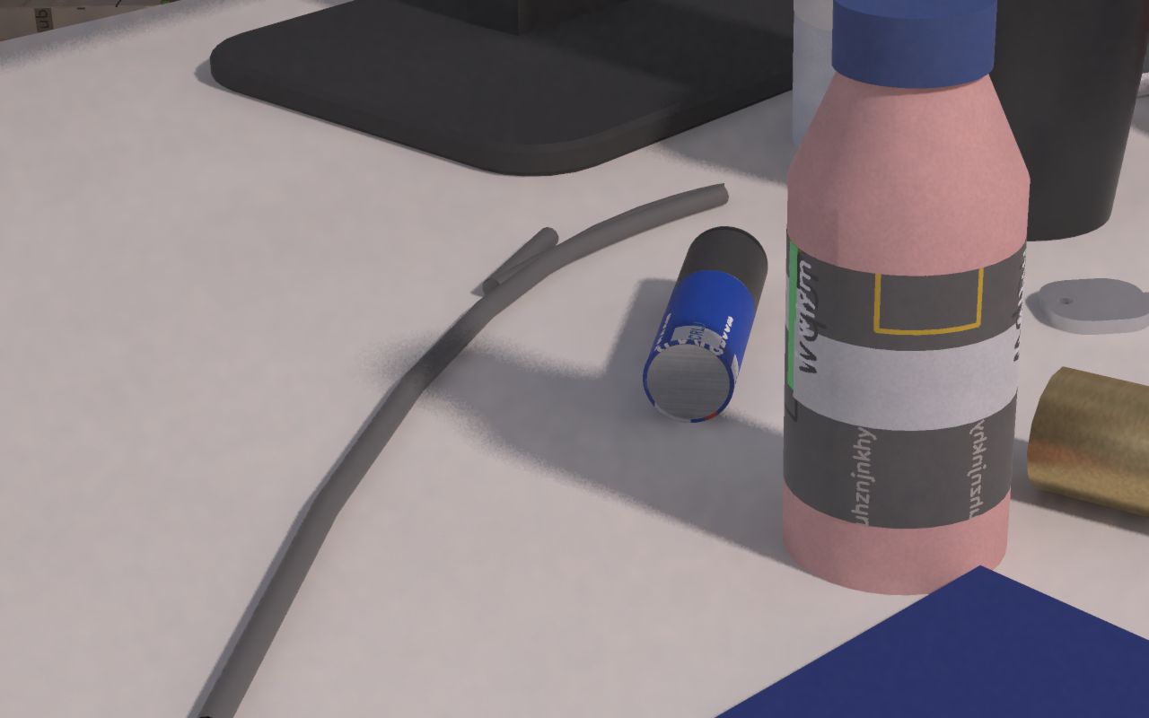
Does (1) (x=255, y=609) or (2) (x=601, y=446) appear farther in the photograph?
(2) (x=601, y=446)

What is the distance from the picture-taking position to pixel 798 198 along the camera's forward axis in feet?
1.39

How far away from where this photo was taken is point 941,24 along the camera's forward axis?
40.1 centimetres

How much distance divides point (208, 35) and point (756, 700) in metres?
0.47

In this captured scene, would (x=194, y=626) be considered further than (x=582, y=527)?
No

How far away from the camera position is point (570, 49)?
2.431 ft

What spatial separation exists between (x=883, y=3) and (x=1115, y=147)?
8.31 inches

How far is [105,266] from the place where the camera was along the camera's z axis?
607 millimetres

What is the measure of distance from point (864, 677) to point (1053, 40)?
231 mm

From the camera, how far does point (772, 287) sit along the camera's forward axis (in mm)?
582

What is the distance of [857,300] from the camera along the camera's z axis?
0.42 metres

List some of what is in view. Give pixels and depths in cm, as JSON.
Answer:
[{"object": "key", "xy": [1094, 306], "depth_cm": 55.6}, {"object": "bottle", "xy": [903, 303], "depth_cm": 41.5}]

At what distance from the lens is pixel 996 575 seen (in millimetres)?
434

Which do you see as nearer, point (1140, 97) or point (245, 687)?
point (245, 687)

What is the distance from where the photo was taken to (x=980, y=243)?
413 mm

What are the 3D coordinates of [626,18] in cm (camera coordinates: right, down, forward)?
(1.8, -11.7, 77.2)

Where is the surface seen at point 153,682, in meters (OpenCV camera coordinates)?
(-0.079, 0.061, 0.420)

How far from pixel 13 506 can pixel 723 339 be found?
16.1 cm
